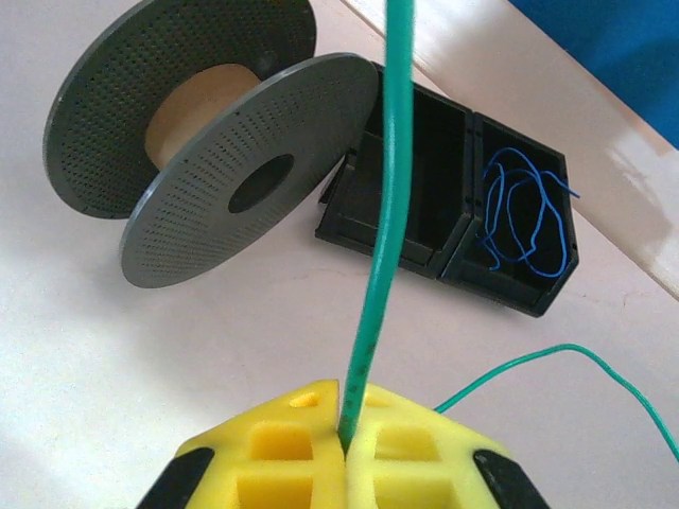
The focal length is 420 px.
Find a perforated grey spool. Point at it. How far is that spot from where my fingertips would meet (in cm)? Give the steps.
Where the fingertips would meet: at (343, 403), depth ≈ 9.4 cm
Perforated grey spool: at (302, 117), depth ≈ 22.6 cm
Forward = object depth - fingertip depth = 22.6 - 9.4 = 13.2 cm
Right of the fingertips ≈ -2.0 cm
Down from the fingertips ≈ -10.8 cm
Total distance = √(forward² + right² + down²) = √(13.2² + (-2.0)² + (-10.8)²) = 17.2 cm
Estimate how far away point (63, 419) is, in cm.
26.2
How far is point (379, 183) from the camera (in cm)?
44.2
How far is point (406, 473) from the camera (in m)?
0.059
